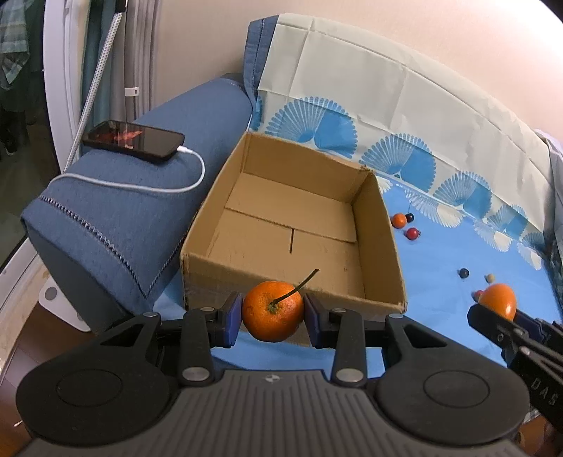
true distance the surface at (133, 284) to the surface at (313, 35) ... 29.0 inches
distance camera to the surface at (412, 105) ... 24.8 inches
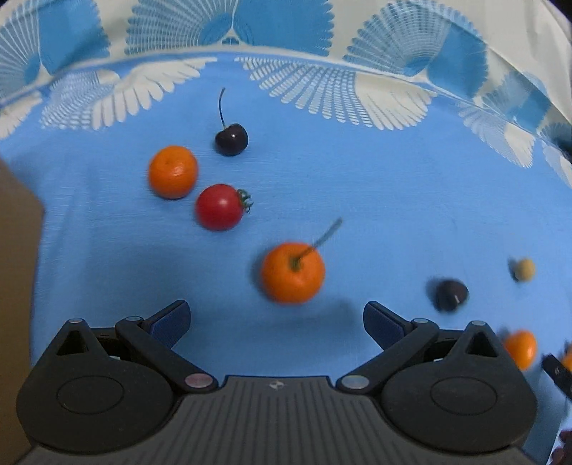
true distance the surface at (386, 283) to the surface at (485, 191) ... 7.6 inches
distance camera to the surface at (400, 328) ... 3.8 inches
